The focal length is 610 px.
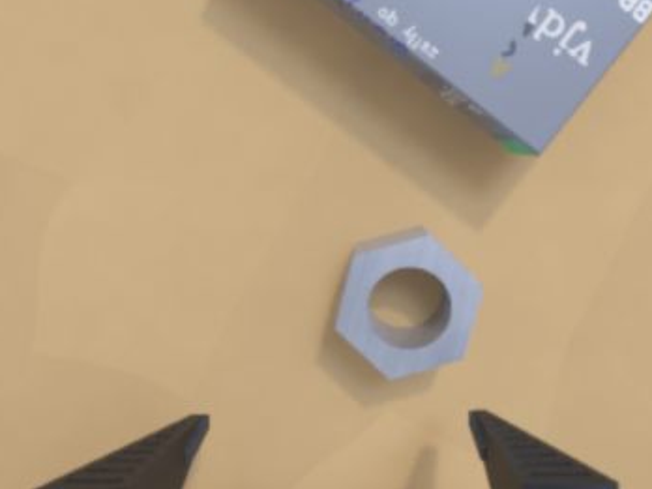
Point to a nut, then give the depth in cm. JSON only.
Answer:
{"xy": [418, 338], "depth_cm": 18.5}

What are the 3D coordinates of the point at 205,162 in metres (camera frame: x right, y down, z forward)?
(-0.037, -0.026, 0.191)

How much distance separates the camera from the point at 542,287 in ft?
0.633

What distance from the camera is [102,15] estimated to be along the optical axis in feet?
0.606

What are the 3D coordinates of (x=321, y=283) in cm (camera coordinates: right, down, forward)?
(-0.1, 1.2, 19.6)

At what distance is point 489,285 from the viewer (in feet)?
0.635

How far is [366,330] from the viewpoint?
177 mm

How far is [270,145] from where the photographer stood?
189mm

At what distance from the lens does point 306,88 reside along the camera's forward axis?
18.5 cm

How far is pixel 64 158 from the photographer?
193 mm

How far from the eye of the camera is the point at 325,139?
0.617 ft
